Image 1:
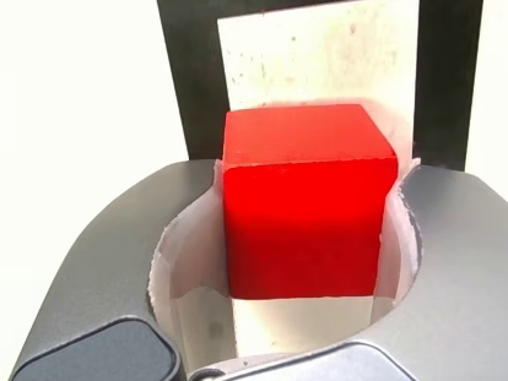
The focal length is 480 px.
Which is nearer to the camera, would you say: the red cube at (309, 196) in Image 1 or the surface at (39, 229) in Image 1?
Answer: red cube at (309, 196) in Image 1
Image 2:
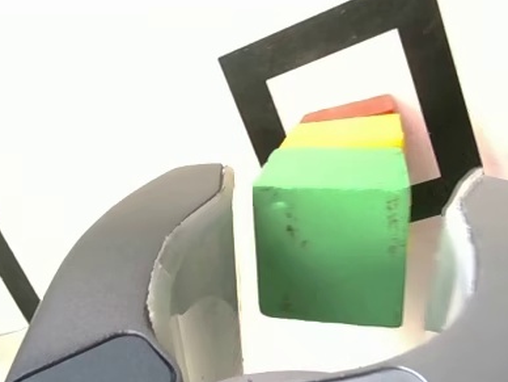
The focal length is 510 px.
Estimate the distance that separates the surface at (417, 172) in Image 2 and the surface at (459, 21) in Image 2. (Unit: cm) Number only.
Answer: 6.7
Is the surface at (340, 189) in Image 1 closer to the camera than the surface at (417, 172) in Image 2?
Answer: Yes.
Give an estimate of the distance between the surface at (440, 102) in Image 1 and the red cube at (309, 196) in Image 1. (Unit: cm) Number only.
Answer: 8.0
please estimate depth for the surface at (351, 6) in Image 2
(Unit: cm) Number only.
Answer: 22.7
